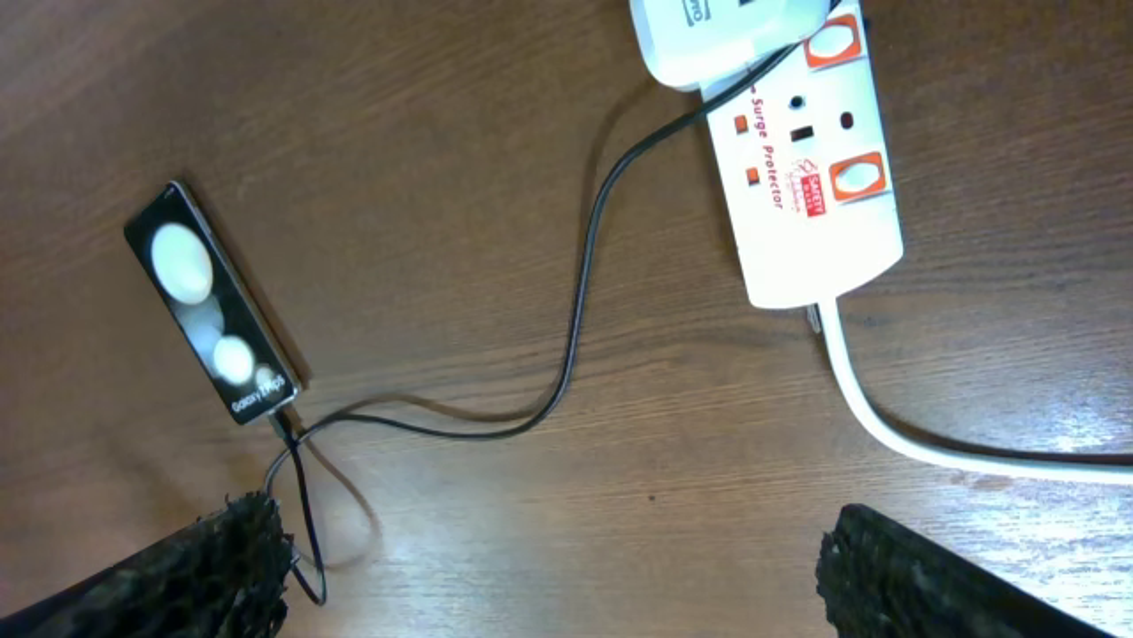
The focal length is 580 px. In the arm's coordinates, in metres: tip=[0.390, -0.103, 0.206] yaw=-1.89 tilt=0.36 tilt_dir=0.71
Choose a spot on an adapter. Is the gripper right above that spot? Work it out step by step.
Adapter: pixel (717, 32)
Spot straight below the gripper: (694, 288)
Error right in the picture ≈ 0.009 m
Error up in the picture ≈ 0.107 m
Picture right, in the arm's axes = (cos(yaw), sin(yaw)) = (cos(-1.89), sin(-1.89)) = (-0.314, -0.949)
Picture up, in the arm's axes = (-sin(yaw), cos(yaw)) = (0.949, -0.314)
Move = error right × picture right + error up × picture up = 0.009 × (-0.314, -0.949) + 0.107 × (0.949, -0.314) = (0.099, -0.042) m
New position = tip + move = (0.390, -0.103) + (0.099, -0.042) = (0.489, -0.145) m
Distance to move = √(0.099² + (-0.042)²) = 0.108 m
Lined up (within 0.02 m)? 0.108 ≥ 0.02, so no
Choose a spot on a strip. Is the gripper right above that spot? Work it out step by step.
Strip: pixel (806, 195)
Spot straight below the gripper: (694, 288)
Error right in the picture ≈ 0.047 m
Error up in the picture ≈ 0.048 m
Picture right, in the arm's axes = (cos(yaw), sin(yaw)) = (cos(-1.89), sin(-1.89)) = (-0.314, -0.949)
Picture up, in the arm's axes = (-sin(yaw), cos(yaw)) = (0.949, -0.314)
Move = error right × picture right + error up × picture up = 0.047 × (-0.314, -0.949) + 0.048 × (0.949, -0.314) = (0.031, -0.060) m
New position = tip + move = (0.390, -0.103) + (0.031, -0.060) = (0.421, -0.163) m
Distance to move = √(0.031² + (-0.060)²) = 0.068 m
Lined up (within 0.02 m)? 0.068 ≥ 0.02, so no
